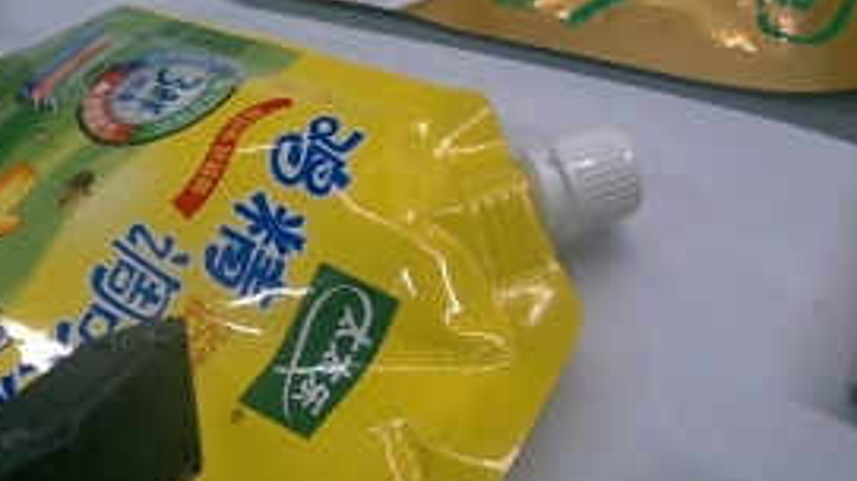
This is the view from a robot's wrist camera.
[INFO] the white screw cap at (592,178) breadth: 22 mm
